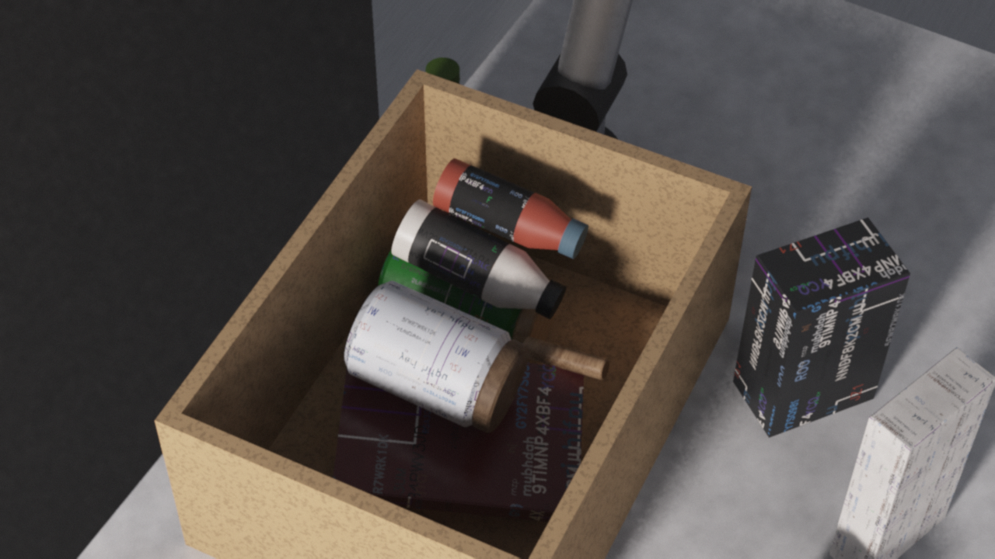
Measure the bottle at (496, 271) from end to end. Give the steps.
Physical size ≈ 14.3 cm
Endpoints: (401, 224), (560, 303)
Size in pixels = √((560 - 401)² + (303 - 224)²) = 178 px
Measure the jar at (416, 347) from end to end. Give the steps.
Physical size ≈ 13.5 cm
Endpoints: (355, 320), (515, 392)
Size in pixels = √((515 - 355)² + (392 - 320)²) = 175 px
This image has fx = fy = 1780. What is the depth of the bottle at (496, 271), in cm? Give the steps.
Depth = focal length · physical size / size in pixels = 1780 · 14.3 / 178 = 143.0 cm
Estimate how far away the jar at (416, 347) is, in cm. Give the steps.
Depth = focal length · physical size / size in pixels = 1780 · 13.5 / 175 = 137.3 cm
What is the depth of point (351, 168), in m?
1.42
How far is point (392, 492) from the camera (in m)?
1.35
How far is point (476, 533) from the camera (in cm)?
139.6
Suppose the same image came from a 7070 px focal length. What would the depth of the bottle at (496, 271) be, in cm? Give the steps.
Depth = focal length · physical size / size in pixels = 7070 · 14.3 / 178 = 568.0 cm
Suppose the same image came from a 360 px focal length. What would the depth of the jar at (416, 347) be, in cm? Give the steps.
Depth = focal length · physical size / size in pixels = 360 · 13.5 / 175 = 27.8 cm
